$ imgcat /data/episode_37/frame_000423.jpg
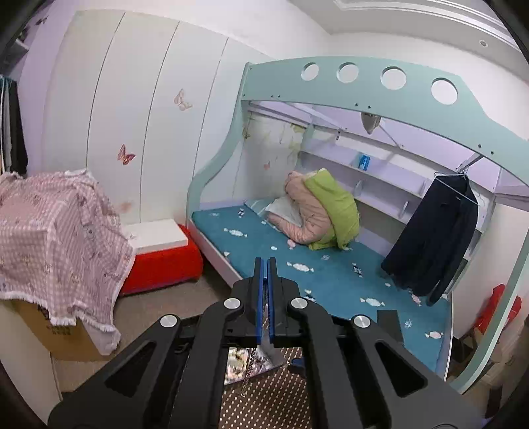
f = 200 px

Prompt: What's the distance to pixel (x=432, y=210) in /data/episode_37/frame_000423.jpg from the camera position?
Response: I'd say 3.1 feet.

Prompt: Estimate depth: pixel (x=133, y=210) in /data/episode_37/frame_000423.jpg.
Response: Close to 4.0 feet.

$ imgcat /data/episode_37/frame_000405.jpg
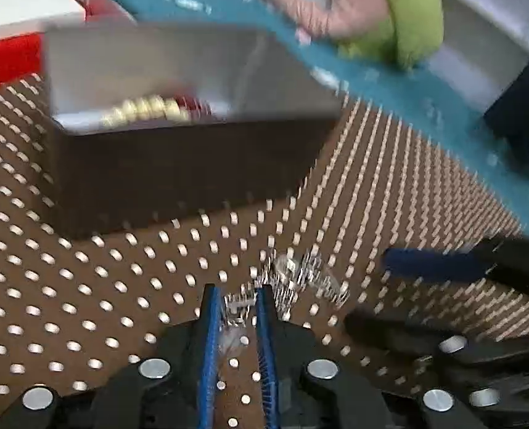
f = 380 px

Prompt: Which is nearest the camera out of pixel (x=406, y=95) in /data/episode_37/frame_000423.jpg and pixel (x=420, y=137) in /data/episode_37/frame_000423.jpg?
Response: Going with pixel (x=406, y=95) in /data/episode_37/frame_000423.jpg.

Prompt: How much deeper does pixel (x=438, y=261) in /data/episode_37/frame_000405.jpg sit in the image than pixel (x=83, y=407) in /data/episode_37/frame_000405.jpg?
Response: Just about 0.4 feet.

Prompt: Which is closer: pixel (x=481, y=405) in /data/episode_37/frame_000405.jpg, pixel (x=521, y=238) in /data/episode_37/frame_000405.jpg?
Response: Pixel (x=481, y=405) in /data/episode_37/frame_000405.jpg is nearer the lens.

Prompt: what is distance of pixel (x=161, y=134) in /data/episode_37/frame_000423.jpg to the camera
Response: 3.7 feet.

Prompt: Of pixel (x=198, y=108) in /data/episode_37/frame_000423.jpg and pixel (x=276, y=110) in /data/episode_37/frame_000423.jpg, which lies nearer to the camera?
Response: Pixel (x=198, y=108) in /data/episode_37/frame_000423.jpg is closer.

